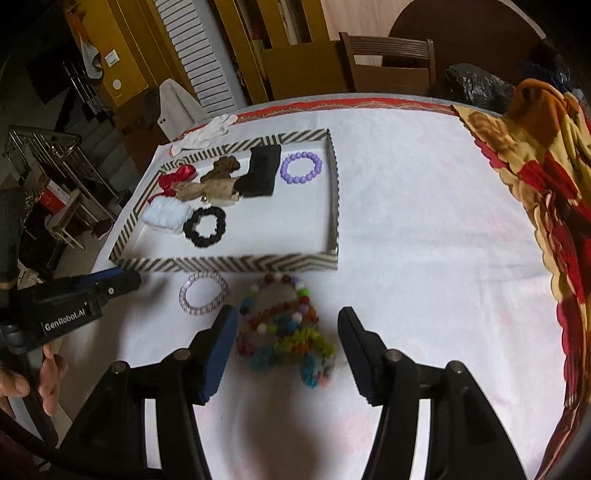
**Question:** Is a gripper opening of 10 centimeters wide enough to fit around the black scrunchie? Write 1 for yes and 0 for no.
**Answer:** 1

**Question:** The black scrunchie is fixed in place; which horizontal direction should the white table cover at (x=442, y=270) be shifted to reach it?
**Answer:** left

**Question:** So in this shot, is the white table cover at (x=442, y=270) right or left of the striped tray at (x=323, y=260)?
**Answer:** right

